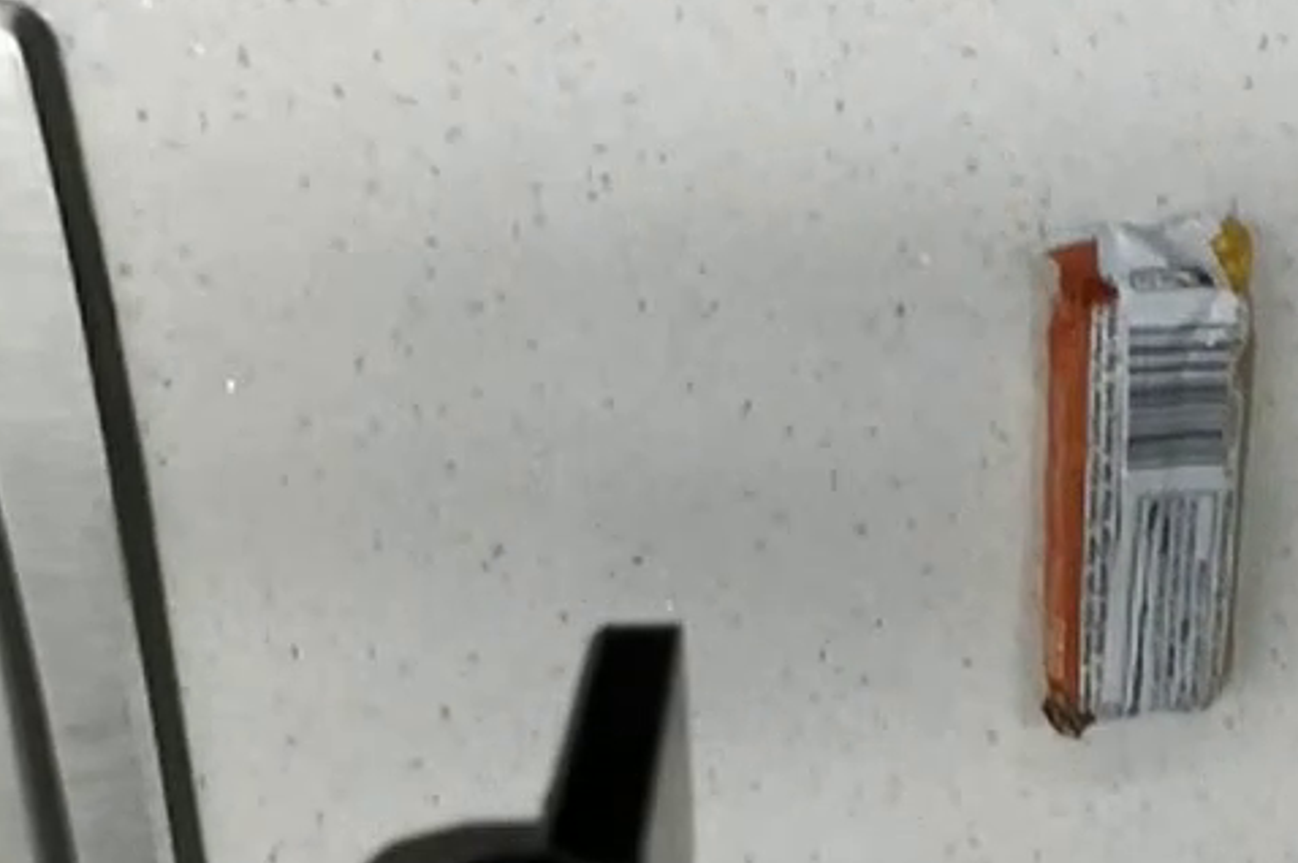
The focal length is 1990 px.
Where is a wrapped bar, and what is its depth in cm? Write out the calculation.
Location: (1152, 462)
Opposite edges: (1138, 714), (1150, 225)
Span in the image = sqrt((1150 - 1138)^2 + (714 - 225)^2) = 489 px
Physical span ≈ 10.9 cm
Depth = focal length * physical span / span in the image = 1990 * 10.9 / 489 = 44.4 cm
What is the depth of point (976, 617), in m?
0.47
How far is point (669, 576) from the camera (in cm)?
45.4
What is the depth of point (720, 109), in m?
0.42
